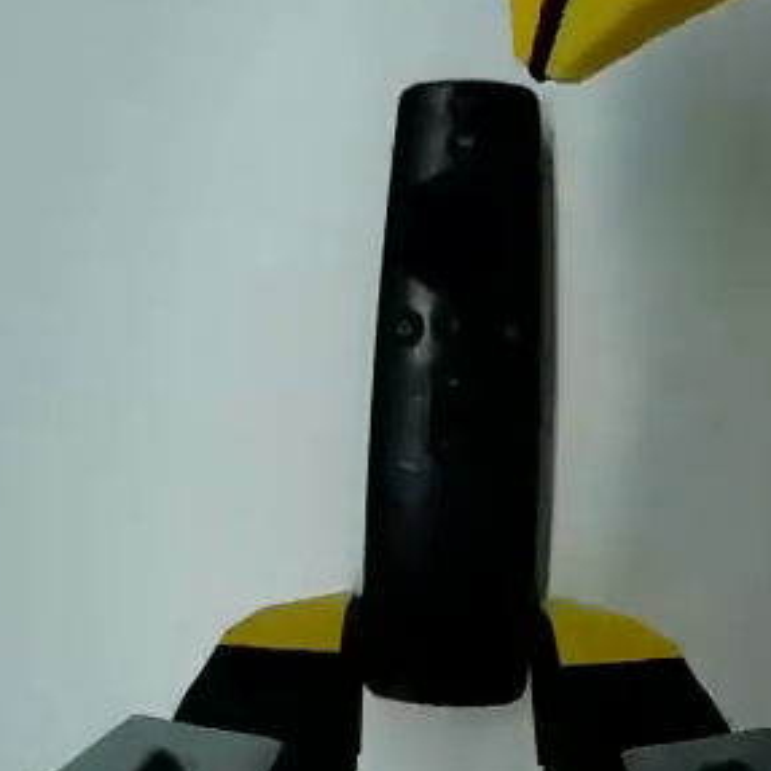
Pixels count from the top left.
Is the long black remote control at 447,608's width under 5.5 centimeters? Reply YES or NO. YES.
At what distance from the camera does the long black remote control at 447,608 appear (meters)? Somewhere near 0.116 meters.
